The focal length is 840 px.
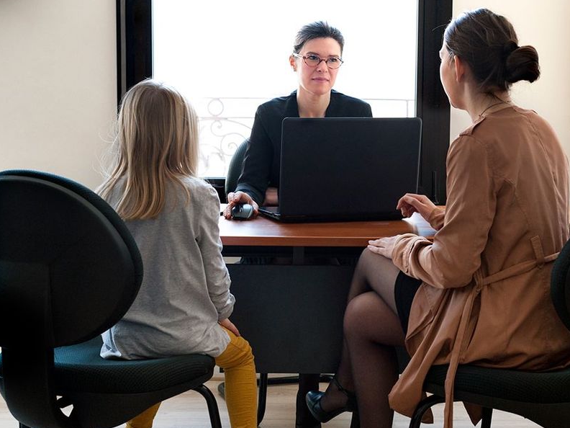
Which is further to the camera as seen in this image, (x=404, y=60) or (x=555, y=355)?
(x=404, y=60)

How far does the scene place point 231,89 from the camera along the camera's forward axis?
10.8ft

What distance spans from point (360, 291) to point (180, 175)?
0.61m

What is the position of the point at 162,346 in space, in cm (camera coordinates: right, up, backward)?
(-27, -29, -185)

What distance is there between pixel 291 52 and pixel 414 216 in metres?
0.88

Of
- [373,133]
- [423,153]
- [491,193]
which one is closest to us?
[491,193]

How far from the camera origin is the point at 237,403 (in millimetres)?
2102

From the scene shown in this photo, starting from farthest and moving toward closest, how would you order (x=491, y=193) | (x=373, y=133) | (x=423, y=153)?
(x=423, y=153) → (x=373, y=133) → (x=491, y=193)

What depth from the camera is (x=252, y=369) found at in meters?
2.10

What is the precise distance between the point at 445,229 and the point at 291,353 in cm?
84

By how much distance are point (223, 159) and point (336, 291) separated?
110cm

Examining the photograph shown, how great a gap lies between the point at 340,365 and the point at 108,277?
892 millimetres

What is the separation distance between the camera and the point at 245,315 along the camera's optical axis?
7.88ft

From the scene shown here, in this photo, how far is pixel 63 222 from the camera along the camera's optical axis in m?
1.58

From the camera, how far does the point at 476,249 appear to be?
1.69 metres

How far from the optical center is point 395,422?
2.76m

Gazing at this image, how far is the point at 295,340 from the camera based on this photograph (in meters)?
2.40

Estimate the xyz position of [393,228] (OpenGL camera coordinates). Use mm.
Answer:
(284, -37, -2180)

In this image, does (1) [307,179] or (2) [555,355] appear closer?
(2) [555,355]

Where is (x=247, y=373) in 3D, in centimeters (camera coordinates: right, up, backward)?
(-9, -40, -209)

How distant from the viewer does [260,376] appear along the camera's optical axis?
9.57 feet

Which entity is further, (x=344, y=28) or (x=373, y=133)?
(x=344, y=28)

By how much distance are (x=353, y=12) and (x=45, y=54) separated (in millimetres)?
1168
